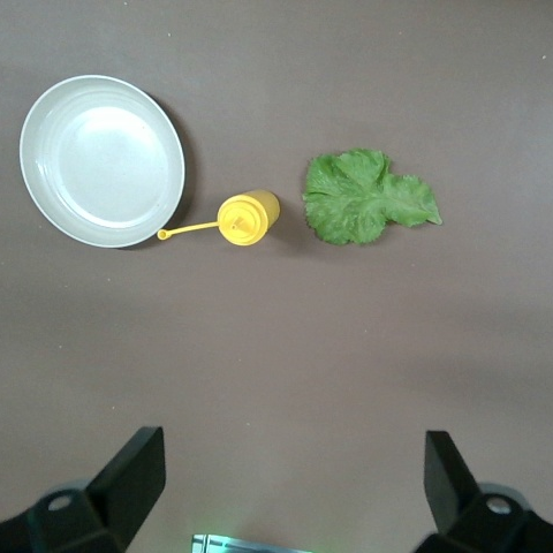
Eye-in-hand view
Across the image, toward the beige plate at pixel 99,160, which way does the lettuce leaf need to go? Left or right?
Left.
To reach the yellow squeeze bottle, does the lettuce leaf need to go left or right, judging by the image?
Left.
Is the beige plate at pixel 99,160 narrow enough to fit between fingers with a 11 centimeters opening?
No.
